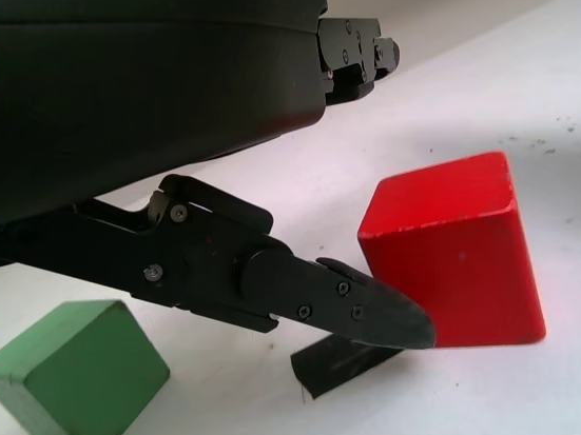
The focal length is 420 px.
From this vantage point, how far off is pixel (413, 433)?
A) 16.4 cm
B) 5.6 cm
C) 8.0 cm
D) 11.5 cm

D

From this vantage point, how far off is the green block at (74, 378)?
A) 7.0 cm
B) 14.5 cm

B

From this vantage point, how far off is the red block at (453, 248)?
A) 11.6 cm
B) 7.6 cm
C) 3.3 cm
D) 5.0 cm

A

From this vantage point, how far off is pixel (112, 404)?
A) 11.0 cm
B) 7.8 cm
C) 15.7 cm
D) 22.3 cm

C

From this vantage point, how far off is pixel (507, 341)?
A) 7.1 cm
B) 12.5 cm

B

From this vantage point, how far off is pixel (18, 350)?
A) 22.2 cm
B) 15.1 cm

B

